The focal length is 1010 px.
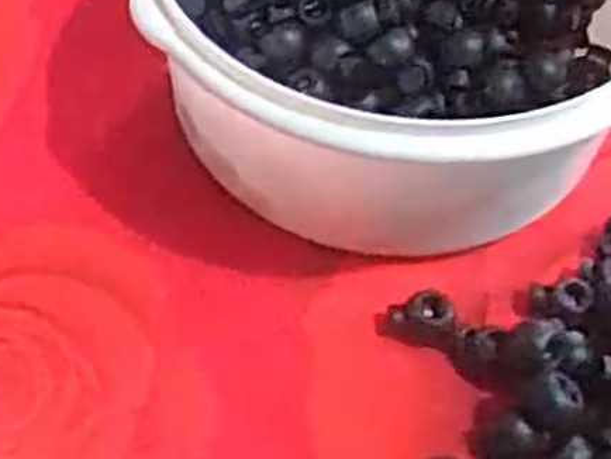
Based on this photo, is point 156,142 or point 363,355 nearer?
point 363,355

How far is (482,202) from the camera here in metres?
0.295

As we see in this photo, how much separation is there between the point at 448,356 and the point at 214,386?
6.9 centimetres

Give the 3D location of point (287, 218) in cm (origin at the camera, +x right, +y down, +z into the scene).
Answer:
(-0.6, -0.3, 31.8)

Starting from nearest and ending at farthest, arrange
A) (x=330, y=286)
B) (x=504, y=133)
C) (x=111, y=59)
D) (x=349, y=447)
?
(x=504, y=133) < (x=349, y=447) < (x=330, y=286) < (x=111, y=59)

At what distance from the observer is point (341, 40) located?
321 millimetres

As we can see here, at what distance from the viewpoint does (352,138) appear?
26.0 cm

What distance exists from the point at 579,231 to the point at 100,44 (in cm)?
18.2

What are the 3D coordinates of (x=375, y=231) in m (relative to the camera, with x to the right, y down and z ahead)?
(0.021, 0.001, 0.306)

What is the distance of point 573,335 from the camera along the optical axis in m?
0.300

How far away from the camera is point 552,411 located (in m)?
0.281

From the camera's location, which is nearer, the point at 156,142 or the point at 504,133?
the point at 504,133

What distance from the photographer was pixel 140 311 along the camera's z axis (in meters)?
0.309

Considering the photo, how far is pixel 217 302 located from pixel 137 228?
0.037 metres

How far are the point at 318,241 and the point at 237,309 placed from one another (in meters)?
0.033

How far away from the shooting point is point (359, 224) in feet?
1.002

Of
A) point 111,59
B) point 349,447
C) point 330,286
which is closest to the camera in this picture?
point 349,447

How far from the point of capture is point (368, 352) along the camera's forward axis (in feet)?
0.999

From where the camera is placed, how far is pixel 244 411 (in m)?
0.291

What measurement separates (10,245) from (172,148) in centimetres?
6.4

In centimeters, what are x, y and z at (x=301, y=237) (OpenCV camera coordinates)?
(-0.1, 0.2, 32.2)

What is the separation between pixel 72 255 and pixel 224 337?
5.6 cm

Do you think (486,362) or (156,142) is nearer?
(486,362)
